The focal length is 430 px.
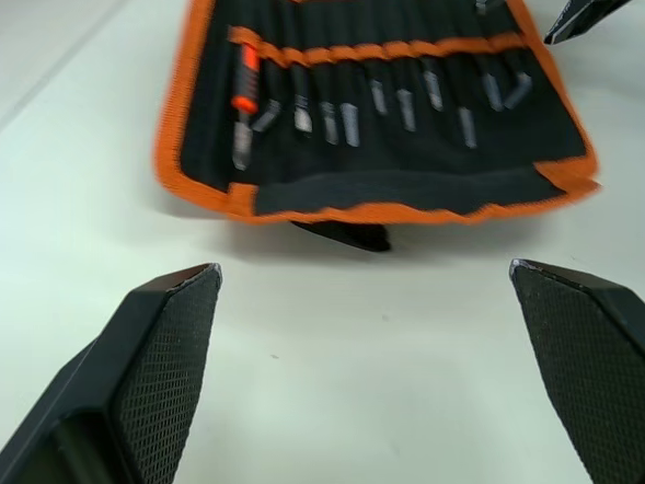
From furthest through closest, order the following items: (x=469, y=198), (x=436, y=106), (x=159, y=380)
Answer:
(x=436, y=106) → (x=469, y=198) → (x=159, y=380)

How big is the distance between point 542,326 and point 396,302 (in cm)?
8.8

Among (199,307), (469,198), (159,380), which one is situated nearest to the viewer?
(159,380)

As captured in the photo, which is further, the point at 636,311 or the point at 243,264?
the point at 243,264

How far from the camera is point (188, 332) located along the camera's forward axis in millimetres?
82

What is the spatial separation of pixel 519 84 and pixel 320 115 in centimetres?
10.9

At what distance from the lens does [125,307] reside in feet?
0.233

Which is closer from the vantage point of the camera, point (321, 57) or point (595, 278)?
point (595, 278)

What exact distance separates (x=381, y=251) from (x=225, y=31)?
0.144 metres

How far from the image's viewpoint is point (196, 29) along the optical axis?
0.214 metres

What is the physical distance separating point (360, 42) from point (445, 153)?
0.090m

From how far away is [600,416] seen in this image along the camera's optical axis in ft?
0.230

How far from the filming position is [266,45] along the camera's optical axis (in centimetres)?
23.2

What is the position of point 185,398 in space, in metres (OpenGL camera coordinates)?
(-0.025, -0.029, -0.080)

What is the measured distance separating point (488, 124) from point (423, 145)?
0.128ft

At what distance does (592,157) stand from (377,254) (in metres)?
0.116

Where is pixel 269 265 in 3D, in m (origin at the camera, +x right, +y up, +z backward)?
(-0.023, -0.010, -0.189)

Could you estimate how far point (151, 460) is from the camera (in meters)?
0.065

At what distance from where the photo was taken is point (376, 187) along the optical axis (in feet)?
0.579

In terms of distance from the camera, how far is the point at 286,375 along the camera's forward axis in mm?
155

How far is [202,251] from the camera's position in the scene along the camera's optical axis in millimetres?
195

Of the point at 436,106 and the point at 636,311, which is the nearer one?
the point at 636,311

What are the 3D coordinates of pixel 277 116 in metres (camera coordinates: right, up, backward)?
(-0.023, 0.064, -0.217)
